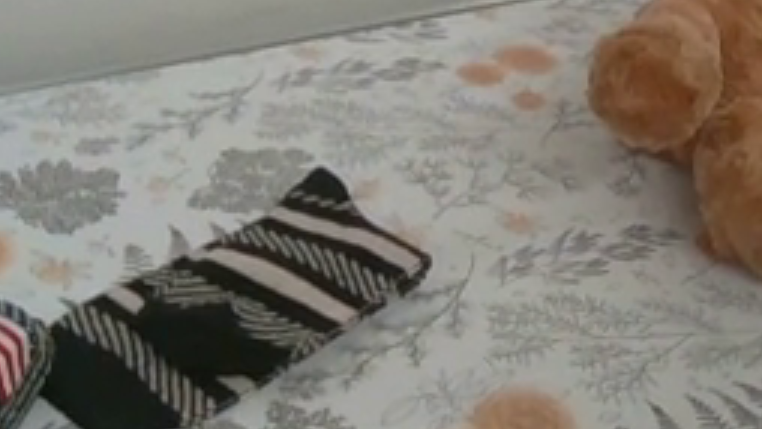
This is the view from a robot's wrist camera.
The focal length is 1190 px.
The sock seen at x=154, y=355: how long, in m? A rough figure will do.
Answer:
Roughly 0.16 meters at its longest.
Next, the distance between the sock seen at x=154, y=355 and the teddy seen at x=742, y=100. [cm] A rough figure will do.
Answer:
32 centimeters or so.
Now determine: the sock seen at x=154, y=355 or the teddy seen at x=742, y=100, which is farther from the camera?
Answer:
The teddy is deeper.
